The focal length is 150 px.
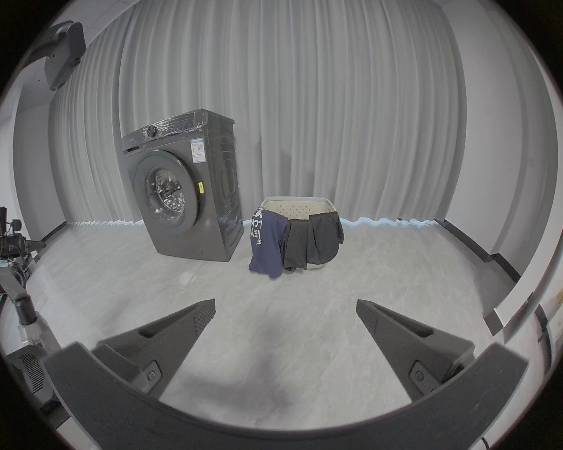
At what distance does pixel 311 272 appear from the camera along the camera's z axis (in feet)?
2.767

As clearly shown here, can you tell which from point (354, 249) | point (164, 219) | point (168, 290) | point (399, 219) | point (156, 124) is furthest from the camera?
point (399, 219)

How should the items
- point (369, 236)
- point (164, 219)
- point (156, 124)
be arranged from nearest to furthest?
point (156, 124), point (164, 219), point (369, 236)

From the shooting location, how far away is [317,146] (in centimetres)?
103.5

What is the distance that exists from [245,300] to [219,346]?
24.6cm

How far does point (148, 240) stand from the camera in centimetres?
111.8

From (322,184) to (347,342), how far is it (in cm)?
107.4

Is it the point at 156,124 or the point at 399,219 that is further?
the point at 399,219

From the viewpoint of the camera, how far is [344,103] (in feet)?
2.869

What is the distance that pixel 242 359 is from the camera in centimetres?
44.3

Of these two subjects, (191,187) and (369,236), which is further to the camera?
(369,236)

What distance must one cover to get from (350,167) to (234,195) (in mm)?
926

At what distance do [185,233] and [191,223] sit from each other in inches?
5.88

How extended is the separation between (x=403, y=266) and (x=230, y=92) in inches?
66.51

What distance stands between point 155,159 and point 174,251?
605 mm

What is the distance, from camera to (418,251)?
953 mm

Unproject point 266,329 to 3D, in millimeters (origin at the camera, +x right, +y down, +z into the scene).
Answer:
(-65, 434, 560)

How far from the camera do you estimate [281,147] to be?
3.683 ft

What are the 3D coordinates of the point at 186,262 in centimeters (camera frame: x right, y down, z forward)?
(-64.1, 25.1, 90.8)

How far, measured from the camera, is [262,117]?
0.946 m

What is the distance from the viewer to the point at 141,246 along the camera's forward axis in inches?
40.47

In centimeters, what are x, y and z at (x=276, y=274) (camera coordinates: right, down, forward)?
(-2.5, 25.0, 74.7)
